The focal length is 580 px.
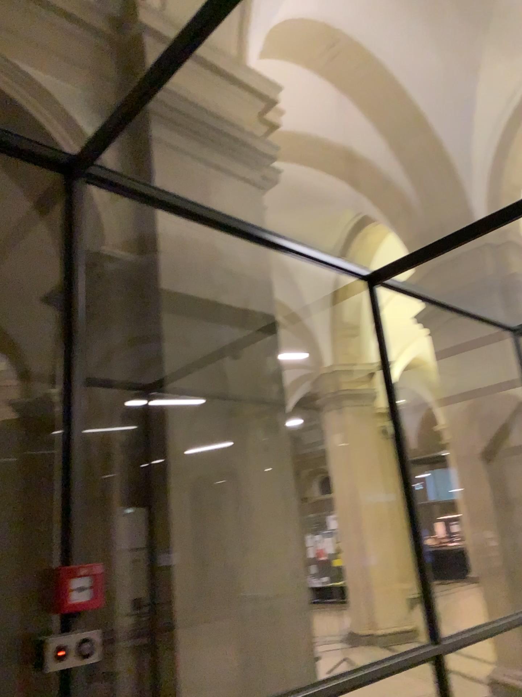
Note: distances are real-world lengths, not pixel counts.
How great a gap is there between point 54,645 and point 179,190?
183 cm

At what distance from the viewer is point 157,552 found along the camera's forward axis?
259 cm

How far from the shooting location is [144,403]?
2834mm

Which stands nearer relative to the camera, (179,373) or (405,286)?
(179,373)

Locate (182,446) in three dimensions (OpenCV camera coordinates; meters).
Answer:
(-0.38, 0.51, 2.82)

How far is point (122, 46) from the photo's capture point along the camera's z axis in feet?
6.15

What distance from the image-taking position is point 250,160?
8.25 feet

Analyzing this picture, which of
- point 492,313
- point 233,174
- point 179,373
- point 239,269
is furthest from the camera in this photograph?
point 492,313

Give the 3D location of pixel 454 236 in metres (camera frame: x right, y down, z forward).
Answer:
(1.09, -0.58, 3.24)

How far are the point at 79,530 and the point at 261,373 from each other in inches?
47.7

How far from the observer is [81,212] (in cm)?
324

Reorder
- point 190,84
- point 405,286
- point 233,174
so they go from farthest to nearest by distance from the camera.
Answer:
point 405,286
point 233,174
point 190,84

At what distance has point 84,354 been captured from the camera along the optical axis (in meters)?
3.01

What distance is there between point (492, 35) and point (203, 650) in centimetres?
267

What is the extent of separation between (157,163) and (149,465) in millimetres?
1377

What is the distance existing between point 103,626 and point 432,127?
2.41 m

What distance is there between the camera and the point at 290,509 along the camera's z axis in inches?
118

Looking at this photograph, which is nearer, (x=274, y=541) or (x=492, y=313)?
(x=274, y=541)

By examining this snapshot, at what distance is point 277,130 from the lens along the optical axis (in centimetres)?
233

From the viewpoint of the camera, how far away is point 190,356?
120 inches

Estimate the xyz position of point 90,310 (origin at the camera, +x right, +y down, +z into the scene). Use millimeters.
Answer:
(-937, -169, 3189)

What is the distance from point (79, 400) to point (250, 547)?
44.2 inches
